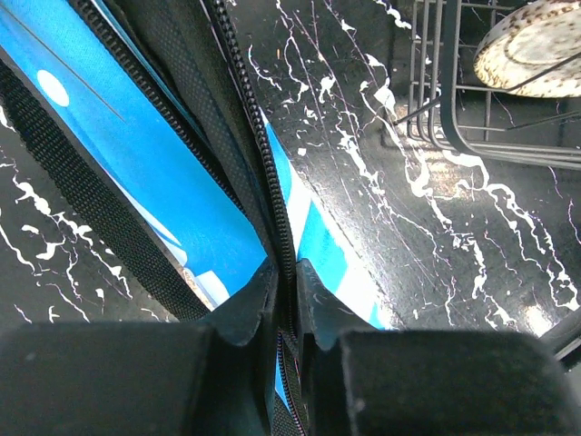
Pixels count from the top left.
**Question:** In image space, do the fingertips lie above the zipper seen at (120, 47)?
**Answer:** Nope

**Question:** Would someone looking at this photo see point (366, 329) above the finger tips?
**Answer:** Nope

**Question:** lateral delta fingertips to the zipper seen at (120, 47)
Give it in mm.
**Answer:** Left: 53 millimeters

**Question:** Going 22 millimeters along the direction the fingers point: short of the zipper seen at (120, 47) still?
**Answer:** Yep

